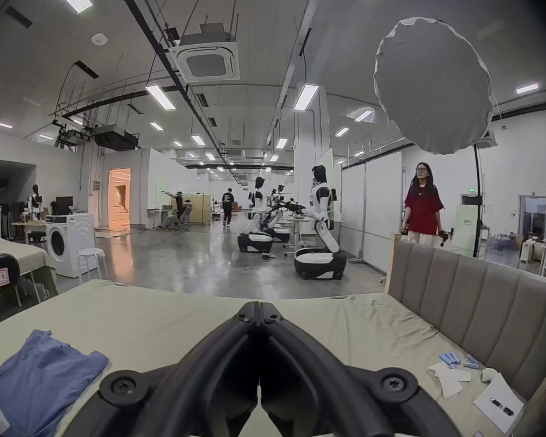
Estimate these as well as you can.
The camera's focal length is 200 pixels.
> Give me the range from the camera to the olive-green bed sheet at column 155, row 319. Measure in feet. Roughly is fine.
2
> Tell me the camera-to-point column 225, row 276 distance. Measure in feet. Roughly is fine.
9
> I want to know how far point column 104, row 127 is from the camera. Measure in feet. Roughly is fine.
14
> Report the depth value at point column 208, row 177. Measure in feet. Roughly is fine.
26
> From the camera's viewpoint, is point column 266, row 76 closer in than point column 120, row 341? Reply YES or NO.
NO
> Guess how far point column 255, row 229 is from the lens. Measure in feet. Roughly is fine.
15
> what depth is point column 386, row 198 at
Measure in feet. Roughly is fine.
9
